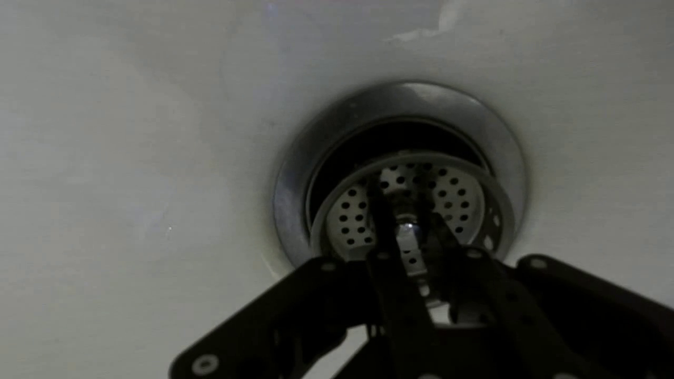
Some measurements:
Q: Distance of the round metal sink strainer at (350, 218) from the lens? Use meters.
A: 0.175 meters
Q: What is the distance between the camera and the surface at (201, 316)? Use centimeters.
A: 18.9 centimeters
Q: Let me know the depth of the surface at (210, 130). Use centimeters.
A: 15.2 centimeters
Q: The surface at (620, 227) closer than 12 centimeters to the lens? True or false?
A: false
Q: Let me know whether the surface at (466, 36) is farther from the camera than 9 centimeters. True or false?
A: true
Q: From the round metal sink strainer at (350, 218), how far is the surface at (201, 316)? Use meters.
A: 0.088 meters
